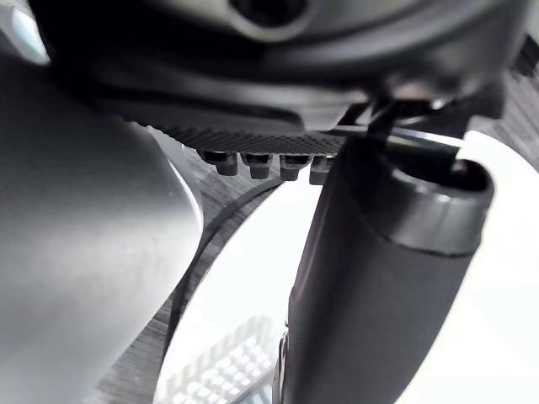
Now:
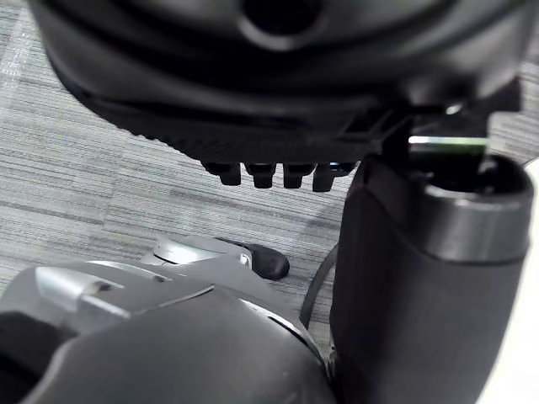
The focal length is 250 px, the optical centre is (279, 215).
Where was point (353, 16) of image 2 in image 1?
on the gripper
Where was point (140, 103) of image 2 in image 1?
on the gripper
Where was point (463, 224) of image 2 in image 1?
moved
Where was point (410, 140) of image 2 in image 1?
moved
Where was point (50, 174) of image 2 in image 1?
out of view
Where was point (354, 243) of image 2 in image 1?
on the gripper
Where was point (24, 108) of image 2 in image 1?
out of view
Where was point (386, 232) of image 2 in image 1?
on the gripper
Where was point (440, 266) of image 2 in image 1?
on the gripper
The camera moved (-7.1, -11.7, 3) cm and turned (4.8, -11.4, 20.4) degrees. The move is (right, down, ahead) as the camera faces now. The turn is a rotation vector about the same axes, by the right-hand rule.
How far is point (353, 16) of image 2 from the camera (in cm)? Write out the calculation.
Match in image 1: it moves with the camera, so can't triangulate
Estimated depth ~ 3.9 cm
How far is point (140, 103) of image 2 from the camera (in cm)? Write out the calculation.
Match in image 1: it moves with the camera, so can't triangulate
Estimated depth ~ 5.1 cm
